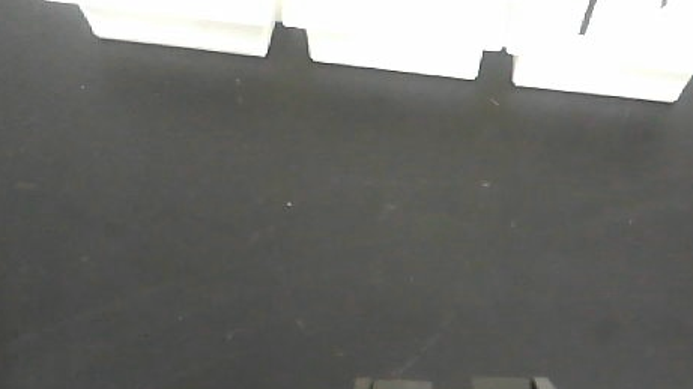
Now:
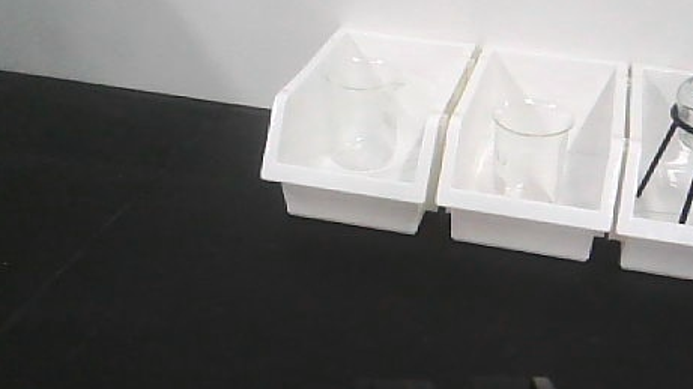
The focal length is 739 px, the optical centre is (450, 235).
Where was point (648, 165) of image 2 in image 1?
out of view
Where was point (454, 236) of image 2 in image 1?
[314, 57]
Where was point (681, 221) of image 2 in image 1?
[582, 31]
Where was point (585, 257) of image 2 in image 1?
[473, 75]
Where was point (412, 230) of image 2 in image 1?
[261, 51]
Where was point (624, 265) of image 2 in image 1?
[518, 81]
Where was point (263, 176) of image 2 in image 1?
out of view
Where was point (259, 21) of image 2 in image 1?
out of view
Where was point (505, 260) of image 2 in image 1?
[379, 85]
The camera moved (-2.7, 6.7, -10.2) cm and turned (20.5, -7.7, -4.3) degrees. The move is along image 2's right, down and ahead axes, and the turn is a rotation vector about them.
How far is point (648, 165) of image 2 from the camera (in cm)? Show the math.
Same point in image 1: out of view, so can't triangulate
Depth ~ 72.7 cm
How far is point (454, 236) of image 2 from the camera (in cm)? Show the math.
Same point in image 1: (314, 57)
Lens distortion: small
Without the rotation = (314, 57) rotated by (-20.5, 7.7, 4.3) degrees = (421, 320)
Shift in y = 320 - 236 = 84 px
Pixels from centre = 320 - 235 = 85 px
Depth = (focal length * move down - pixels from centre * move ahead) / shift = (739 * 6.7 - 85 * (-10.2)) / 84 = (4951.3 - (-867)) / 84 = 5818.3 / 84 = 69.3 cm
